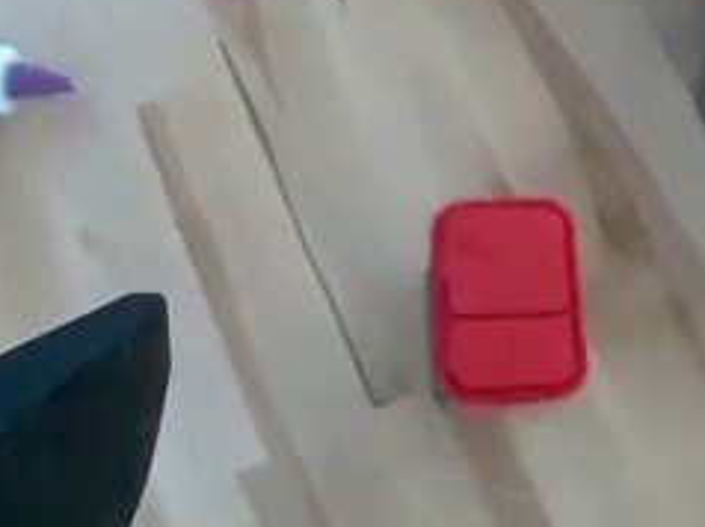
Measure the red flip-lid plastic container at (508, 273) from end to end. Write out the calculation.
Real span ≈ 6.5 cm
Opposite edges: (504, 198), (511, 402)
Span in the image = √((511 − 504)² + (402 − 198)²) = 204 px
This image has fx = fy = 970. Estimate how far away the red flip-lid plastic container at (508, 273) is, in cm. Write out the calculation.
Depth = focal length × real span ÷ span in the image = 970 × 6.5 ÷ 204 = 30.9 cm
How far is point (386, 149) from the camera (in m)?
0.405
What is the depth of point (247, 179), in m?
0.400
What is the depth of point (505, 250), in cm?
31.2
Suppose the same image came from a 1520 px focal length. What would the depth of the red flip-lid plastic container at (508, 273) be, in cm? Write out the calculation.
Depth = focal length × real span ÷ span in the image = 1520 × 6.5 ÷ 204 = 48.4 cm
